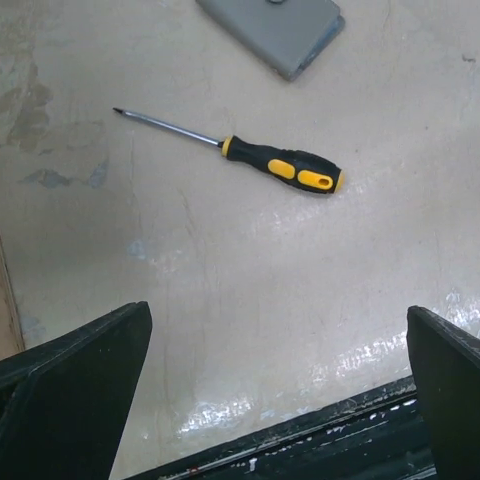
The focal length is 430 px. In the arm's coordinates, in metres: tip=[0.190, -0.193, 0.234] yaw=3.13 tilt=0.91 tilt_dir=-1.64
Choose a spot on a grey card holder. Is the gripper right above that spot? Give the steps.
Grey card holder: pixel (285, 29)
Where the gripper would land: (268, 289)
Error right in the image ~ 0.012 m
Error up in the image ~ 0.218 m
Image right, in the arm's axes = (cos(yaw), sin(yaw)) = (cos(3.13), sin(3.13)) = (-1.000, 0.012)
Image up, in the arm's axes = (-sin(yaw), cos(yaw)) = (-0.012, -1.000)
Move = error right * image right + error up * image up = 0.012 * (-1.000, 0.012) + 0.218 * (-0.012, -1.000) = (-0.015, -0.218) m
Target = tip + move = (0.190, -0.193) + (-0.015, -0.218) = (0.175, -0.411) m
Length of the move = sqrt((-0.015)**2 + (-0.218)**2) = 0.219 m
Lined up (within 0.02 m)? 0.219 >= 0.02, so no
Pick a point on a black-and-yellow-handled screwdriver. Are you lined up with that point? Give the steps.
Black-and-yellow-handled screwdriver: pixel (297, 167)
Where the gripper would land: (268, 289)
Error right in the image ~ 0.023 m
Error up in the image ~ 0.100 m
Image right, in the arm's axes = (cos(yaw), sin(yaw)) = (cos(3.13), sin(3.13)) = (-1.000, 0.012)
Image up, in the arm's axes = (-sin(yaw), cos(yaw)) = (-0.012, -1.000)
Move = error right * image right + error up * image up = 0.023 * (-1.000, 0.012) + 0.100 * (-0.012, -1.000) = (-0.024, -0.100) m
Target = tip + move = (0.190, -0.193) + (-0.024, -0.100) = (0.166, -0.293) m
Length of the move = sqrt((-0.024)**2 + (-0.100)**2) = 0.103 m
Lined up (within 0.02 m)? 0.103 >= 0.02, so no
